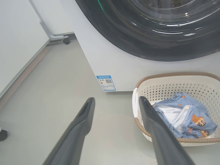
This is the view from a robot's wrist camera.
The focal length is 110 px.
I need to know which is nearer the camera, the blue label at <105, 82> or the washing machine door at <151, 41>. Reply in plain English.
Measured from the camera, the closer of the blue label at <105, 82> and the washing machine door at <151, 41> is the washing machine door.
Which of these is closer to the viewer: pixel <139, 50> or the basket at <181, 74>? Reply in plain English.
Comparing pixel <139, 50> and the basket at <181, 74>, the smaller distance from the camera belongs to pixel <139, 50>.
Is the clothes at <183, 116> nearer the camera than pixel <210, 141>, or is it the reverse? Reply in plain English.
Weighing the clothes at <183, 116> against pixel <210, 141> for camera distance, the nearer is pixel <210, 141>.
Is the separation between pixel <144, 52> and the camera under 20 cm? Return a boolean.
false
